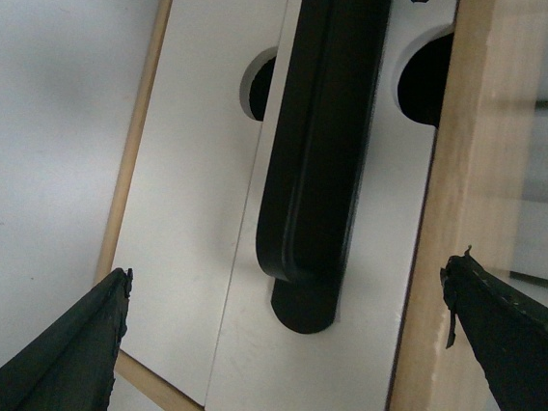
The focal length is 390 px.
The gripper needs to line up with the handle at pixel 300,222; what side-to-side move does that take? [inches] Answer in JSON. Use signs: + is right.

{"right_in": 0.5}

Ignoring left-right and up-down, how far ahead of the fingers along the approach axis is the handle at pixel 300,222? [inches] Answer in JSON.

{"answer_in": 1.2}

